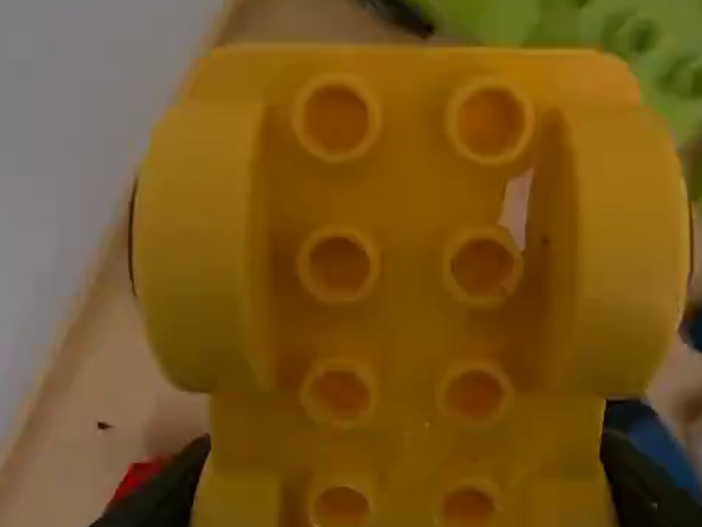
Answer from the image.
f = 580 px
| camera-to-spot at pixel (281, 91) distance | 6.8 cm. |
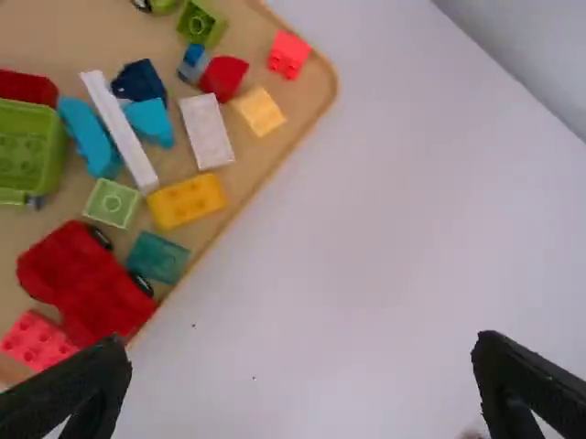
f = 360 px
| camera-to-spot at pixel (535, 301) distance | 39.0 cm. |
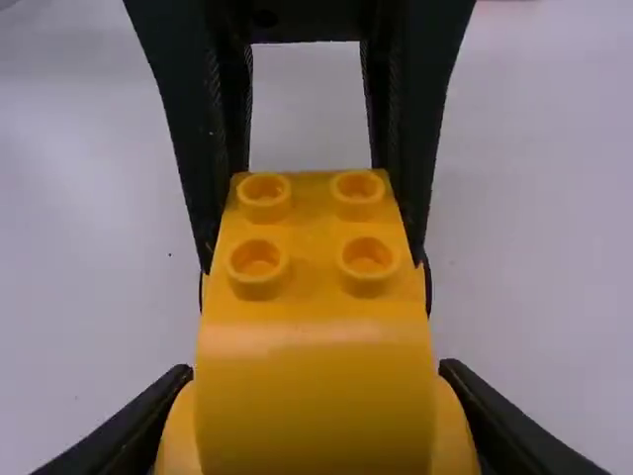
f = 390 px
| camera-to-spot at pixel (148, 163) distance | 18.6 cm. |
